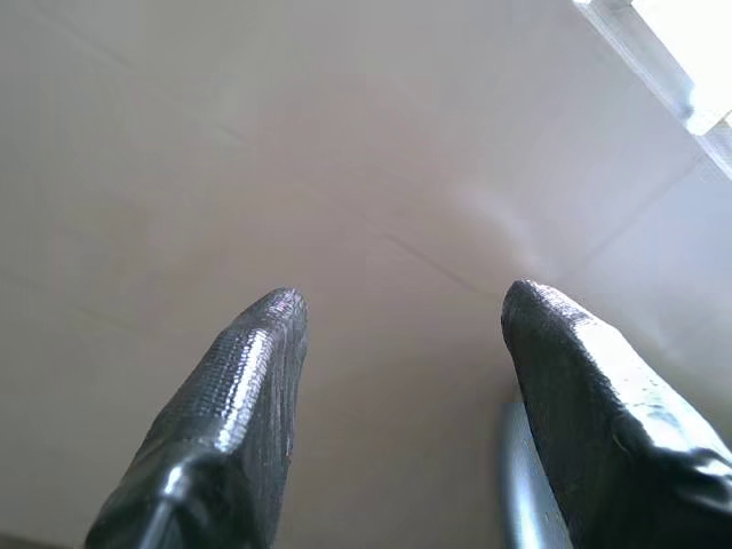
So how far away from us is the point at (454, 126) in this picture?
Around 0.391 m.
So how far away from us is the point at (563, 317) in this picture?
Around 0.079 m.
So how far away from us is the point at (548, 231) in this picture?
Around 0.462 m.
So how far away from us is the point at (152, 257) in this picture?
Around 0.441 m.
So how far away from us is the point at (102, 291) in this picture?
Around 0.456 m.
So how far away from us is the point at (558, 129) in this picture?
Around 0.400 m.
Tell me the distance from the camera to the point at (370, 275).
About 0.477 m.
